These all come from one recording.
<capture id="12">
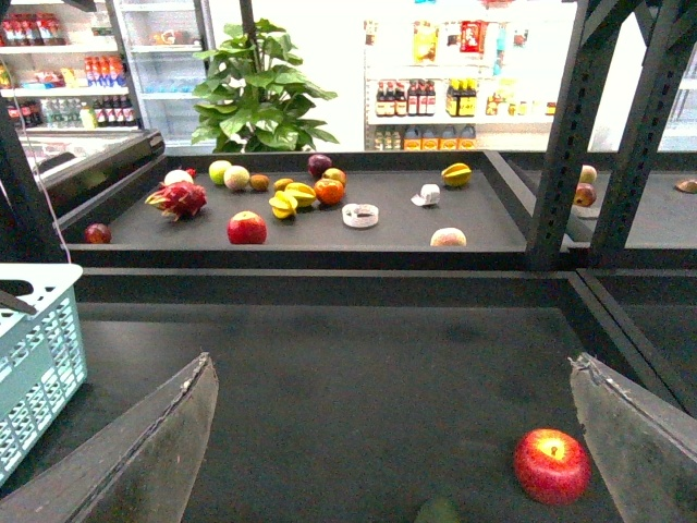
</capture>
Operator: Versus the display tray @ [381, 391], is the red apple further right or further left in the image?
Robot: Left.
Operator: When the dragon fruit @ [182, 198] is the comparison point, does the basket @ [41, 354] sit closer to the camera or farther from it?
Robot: Closer.
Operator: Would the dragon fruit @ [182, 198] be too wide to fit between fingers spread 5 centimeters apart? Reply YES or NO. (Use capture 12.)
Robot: YES.
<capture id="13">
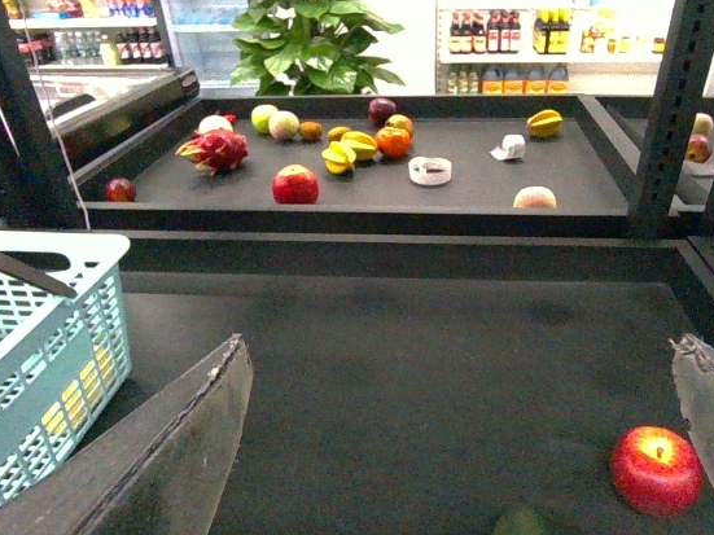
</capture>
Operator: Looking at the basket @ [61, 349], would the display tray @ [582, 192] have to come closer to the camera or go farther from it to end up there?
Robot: Closer.
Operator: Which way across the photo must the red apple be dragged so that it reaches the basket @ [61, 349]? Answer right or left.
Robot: Left.
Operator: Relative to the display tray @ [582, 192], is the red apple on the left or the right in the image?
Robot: Left.
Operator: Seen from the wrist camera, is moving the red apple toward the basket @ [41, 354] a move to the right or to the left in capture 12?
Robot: Left.
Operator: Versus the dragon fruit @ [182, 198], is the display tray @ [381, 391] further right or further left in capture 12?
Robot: Right.
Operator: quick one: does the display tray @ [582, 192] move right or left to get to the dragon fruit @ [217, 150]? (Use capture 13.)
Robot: Left.
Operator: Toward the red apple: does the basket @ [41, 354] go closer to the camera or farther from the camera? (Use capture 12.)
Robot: Farther.
